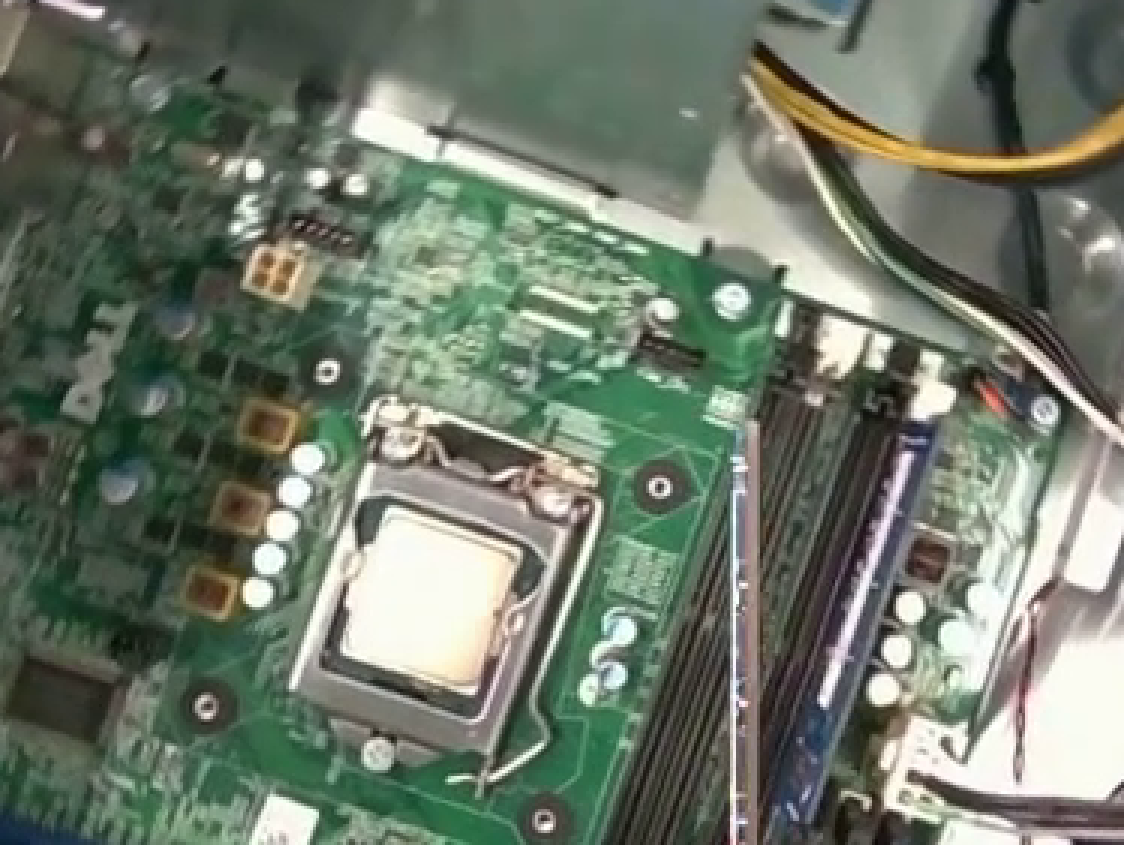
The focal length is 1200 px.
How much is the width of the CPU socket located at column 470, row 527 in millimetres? 50 mm
